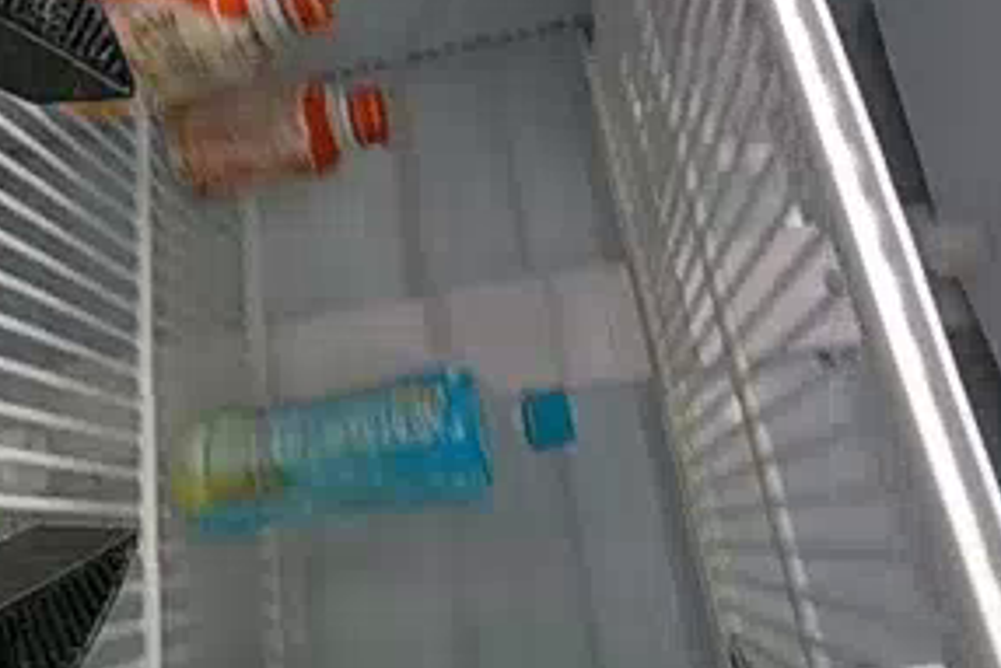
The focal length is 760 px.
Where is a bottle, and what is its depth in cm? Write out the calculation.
Position in the image: (257, 134)
Edge pixels: (175, 154), (387, 110)
Span in the image = sqrt((387 - 175)**2 + (154 - 110)**2) = 217 px
Actual span ~ 12.8 cm
Depth = focal length * actual span / span in the image = 760 * 12.8 / 217 = 44.8 cm
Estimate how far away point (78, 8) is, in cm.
14.3
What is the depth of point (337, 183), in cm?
60.3
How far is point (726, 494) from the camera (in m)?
0.413
